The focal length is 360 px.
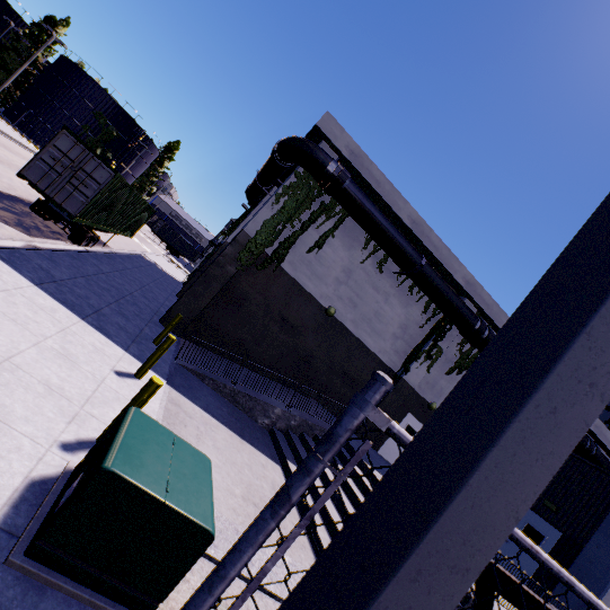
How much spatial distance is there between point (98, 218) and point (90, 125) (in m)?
47.9

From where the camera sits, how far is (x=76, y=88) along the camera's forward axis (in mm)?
49629

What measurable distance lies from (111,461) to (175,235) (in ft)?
213

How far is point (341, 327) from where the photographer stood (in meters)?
16.6

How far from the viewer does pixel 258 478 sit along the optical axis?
8524 mm

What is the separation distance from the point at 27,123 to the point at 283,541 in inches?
2631

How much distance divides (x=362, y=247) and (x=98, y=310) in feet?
35.8

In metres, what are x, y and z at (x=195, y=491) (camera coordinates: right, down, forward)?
(-1.17, 1.98, 3.85)

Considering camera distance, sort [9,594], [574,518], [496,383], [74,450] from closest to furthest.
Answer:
[496,383] → [9,594] → [74,450] → [574,518]

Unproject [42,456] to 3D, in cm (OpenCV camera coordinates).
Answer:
(-310, 178, 420)

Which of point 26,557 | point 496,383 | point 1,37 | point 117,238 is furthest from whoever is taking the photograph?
point 1,37

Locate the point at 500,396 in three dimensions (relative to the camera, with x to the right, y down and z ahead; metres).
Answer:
(0.40, 0.19, 0.76)

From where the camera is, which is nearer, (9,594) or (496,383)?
(496,383)

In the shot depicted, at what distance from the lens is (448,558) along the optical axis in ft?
2.31

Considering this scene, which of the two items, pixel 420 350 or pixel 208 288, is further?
pixel 420 350

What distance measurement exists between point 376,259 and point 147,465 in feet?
47.4

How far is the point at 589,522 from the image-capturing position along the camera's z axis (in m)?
12.2

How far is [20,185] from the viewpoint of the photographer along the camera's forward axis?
17900 millimetres

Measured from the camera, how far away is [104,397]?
6.32 metres

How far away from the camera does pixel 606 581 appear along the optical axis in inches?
426

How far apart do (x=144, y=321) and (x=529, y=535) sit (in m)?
15.6

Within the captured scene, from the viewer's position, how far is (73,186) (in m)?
12.6

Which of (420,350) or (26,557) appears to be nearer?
(26,557)
